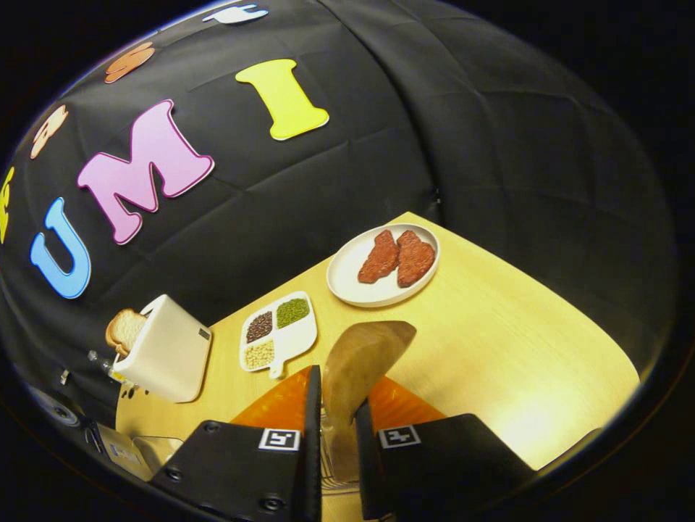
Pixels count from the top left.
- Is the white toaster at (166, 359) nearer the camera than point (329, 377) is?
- no
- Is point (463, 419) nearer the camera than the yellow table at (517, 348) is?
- yes
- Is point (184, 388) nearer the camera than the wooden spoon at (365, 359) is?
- no
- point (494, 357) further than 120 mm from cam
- yes
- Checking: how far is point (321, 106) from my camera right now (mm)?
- Looks like 496 mm.
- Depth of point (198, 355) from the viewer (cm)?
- About 37.8 cm.
